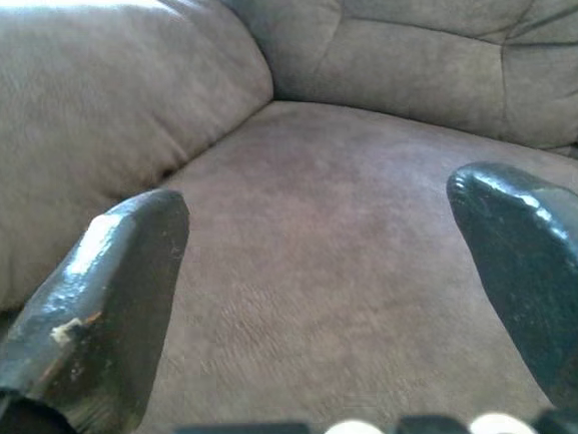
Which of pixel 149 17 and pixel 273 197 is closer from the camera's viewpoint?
pixel 273 197

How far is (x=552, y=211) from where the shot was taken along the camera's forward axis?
69mm

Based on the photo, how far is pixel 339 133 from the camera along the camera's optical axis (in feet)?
1.560

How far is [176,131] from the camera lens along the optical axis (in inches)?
15.55

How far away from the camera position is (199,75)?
0.453m

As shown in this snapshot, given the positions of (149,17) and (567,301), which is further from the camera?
(149,17)

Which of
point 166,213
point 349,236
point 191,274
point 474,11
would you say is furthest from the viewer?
point 474,11

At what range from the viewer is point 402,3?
536 mm

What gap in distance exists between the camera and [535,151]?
1.721 feet

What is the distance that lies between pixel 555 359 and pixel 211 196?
30.9 cm

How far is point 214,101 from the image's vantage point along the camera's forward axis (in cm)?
46.3

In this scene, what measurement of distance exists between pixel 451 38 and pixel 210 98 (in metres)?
0.334

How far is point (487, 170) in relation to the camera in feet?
0.295

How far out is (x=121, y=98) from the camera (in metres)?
0.342

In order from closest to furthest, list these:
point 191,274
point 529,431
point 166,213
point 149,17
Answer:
point 529,431, point 166,213, point 191,274, point 149,17

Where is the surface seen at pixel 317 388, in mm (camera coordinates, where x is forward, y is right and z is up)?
(242, 16, -102)

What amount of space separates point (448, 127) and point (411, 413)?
436 mm

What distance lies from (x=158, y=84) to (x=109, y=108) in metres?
0.076

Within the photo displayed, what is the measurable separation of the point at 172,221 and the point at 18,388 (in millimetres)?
45

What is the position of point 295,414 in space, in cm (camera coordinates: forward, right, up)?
(23.6, 0.3, -11.5)

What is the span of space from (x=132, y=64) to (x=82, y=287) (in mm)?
368

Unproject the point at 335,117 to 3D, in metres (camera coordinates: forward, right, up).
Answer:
(0.527, 0.060, 0.131)

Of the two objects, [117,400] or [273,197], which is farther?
[273,197]
